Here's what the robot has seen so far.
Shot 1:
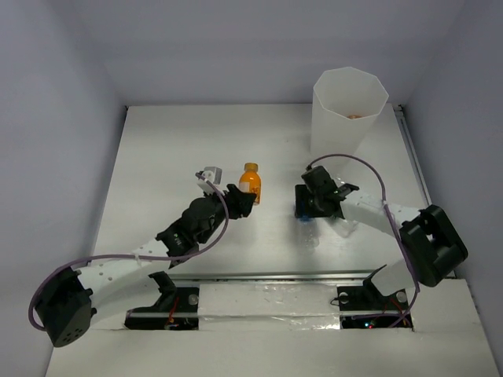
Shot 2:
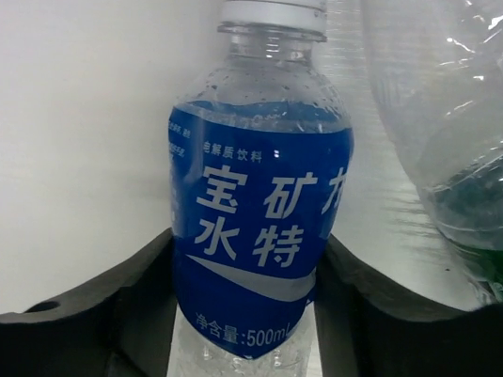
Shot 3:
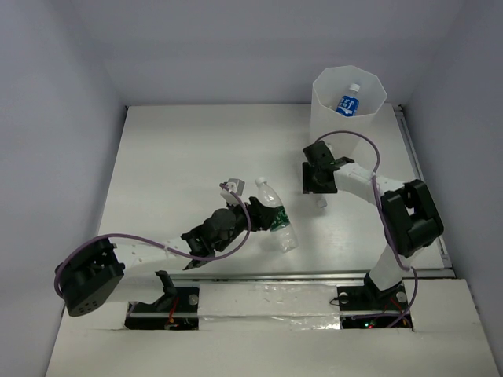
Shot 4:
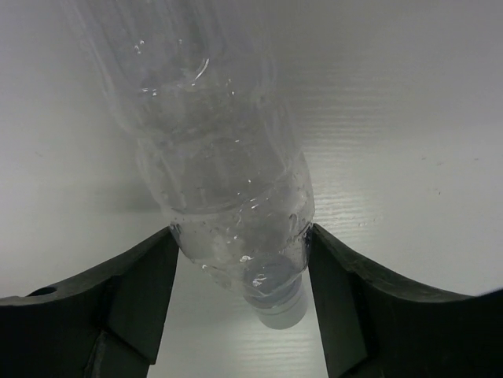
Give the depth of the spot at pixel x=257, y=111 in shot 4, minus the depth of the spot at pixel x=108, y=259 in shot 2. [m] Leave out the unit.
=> -0.05
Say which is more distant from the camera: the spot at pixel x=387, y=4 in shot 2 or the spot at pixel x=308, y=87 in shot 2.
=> spot at pixel x=387, y=4 in shot 2
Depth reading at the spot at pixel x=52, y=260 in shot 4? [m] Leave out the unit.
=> 0.18
